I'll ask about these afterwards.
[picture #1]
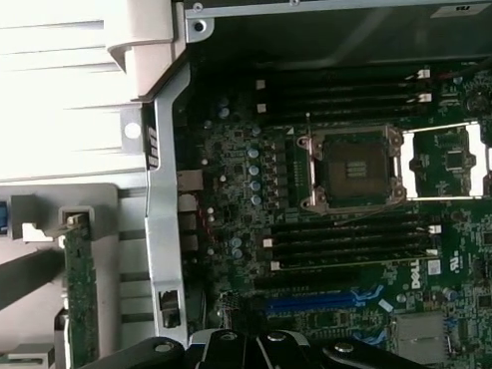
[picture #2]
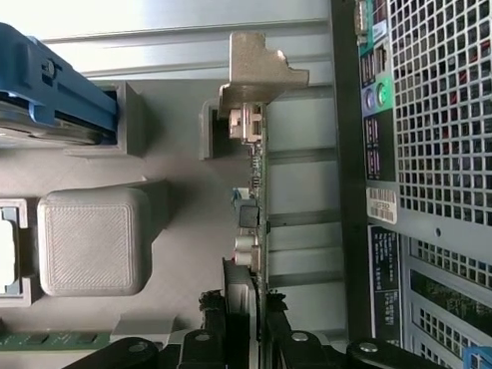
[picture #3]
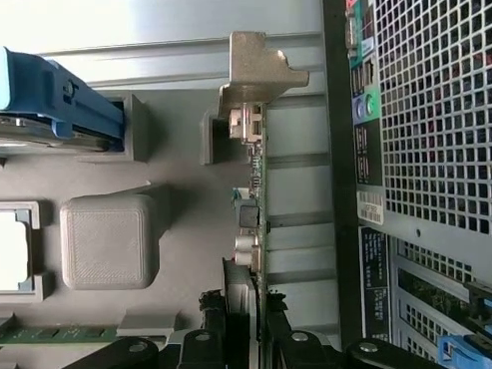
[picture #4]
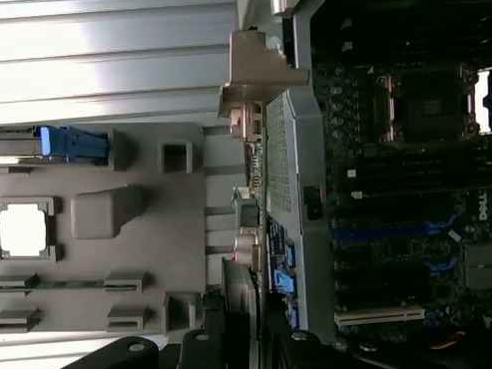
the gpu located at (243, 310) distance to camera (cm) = 13.8
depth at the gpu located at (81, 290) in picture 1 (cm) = 30.3
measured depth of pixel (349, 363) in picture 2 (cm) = 10.0
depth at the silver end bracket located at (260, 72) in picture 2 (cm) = 11.8
